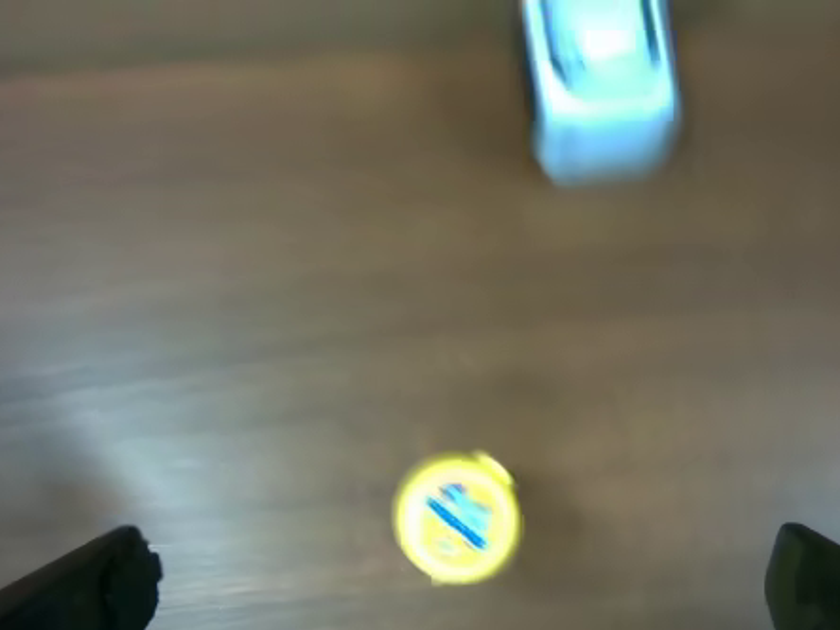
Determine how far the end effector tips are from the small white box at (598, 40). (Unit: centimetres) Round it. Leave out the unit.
38
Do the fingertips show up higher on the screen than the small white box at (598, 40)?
no
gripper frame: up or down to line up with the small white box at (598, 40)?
up
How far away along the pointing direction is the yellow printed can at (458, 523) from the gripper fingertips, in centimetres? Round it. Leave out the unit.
14
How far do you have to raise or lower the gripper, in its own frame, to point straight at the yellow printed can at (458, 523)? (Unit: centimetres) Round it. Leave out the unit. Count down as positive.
12
